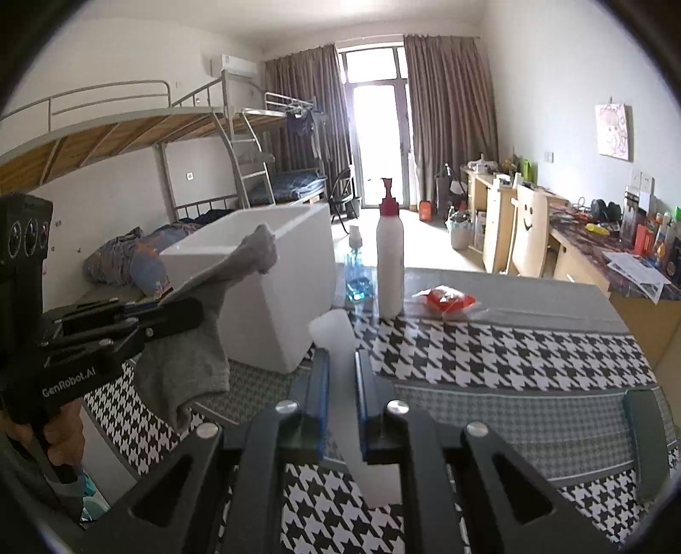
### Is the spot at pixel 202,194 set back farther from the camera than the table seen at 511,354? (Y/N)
Y

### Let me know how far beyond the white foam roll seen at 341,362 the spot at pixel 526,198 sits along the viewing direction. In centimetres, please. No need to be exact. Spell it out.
Seventy-five centimetres

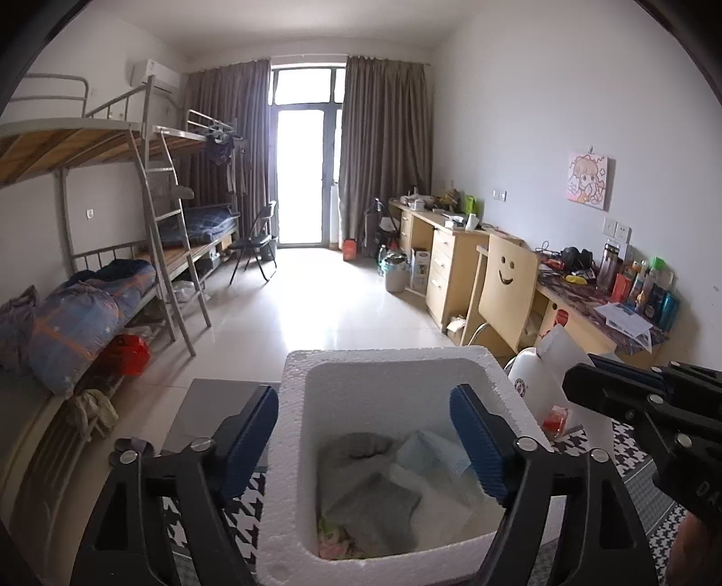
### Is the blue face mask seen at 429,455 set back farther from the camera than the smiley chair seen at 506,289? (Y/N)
N

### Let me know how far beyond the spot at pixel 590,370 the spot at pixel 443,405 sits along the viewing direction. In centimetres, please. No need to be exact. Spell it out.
Fifteen centimetres

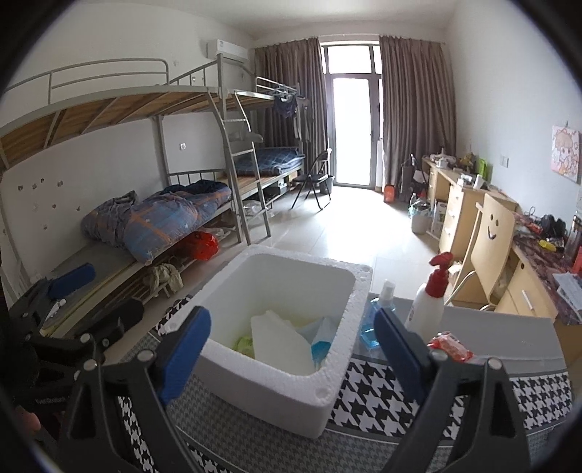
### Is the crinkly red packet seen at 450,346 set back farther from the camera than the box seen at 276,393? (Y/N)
Y

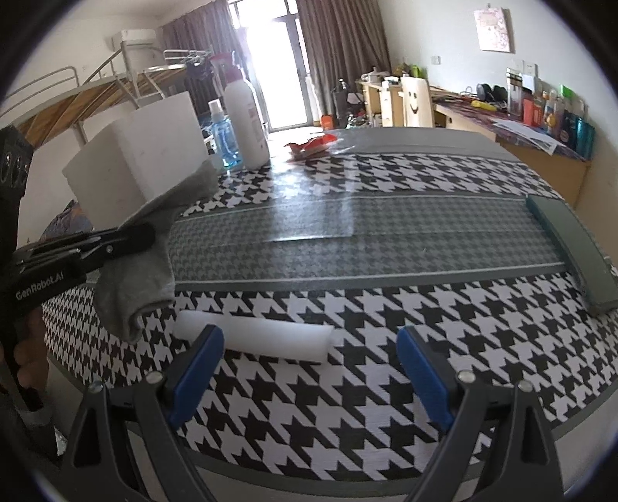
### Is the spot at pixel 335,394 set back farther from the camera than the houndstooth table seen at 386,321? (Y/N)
N

